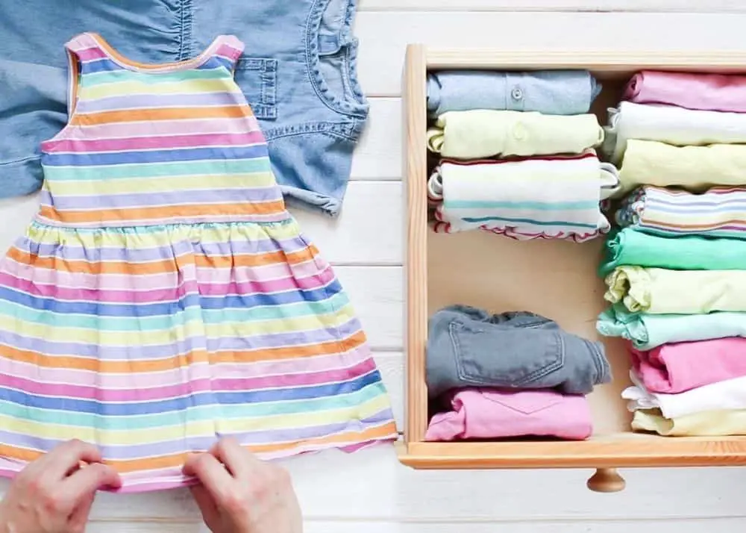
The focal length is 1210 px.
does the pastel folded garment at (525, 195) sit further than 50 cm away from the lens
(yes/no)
Yes.
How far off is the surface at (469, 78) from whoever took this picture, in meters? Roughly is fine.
1.24 m.
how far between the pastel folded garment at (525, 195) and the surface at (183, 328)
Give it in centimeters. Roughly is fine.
39 cm.
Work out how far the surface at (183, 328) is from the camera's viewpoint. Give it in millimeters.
1296 mm.
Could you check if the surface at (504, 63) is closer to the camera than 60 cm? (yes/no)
No.
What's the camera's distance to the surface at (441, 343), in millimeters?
1219 mm.
